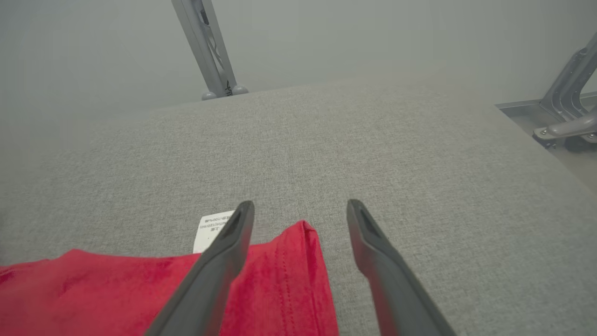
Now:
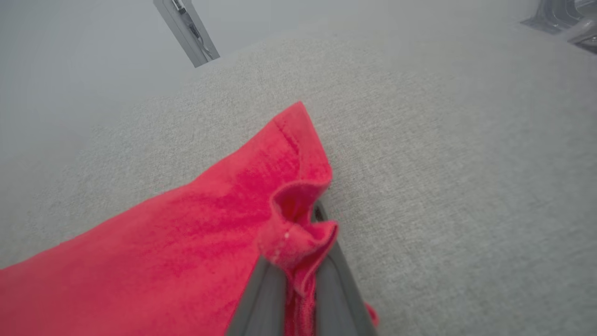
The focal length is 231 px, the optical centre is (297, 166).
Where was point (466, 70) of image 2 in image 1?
[526, 251]
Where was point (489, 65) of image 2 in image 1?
[549, 251]
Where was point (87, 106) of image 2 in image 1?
[75, 91]
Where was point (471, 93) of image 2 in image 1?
[532, 295]
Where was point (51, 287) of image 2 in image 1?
out of view
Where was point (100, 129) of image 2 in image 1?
[85, 173]
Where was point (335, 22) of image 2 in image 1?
[377, 106]
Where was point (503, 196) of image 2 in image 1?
out of view
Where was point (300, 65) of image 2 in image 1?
[339, 169]
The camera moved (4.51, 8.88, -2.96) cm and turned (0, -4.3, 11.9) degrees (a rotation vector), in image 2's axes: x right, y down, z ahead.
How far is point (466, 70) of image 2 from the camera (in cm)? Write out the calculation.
In image 1: (526, 251)
Lens distortion: too large to triangulate
Estimated depth: about 15.7 cm
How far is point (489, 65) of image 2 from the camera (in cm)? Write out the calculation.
In image 1: (549, 251)
Lens distortion: too large to triangulate
Estimated depth: about 15.4 cm
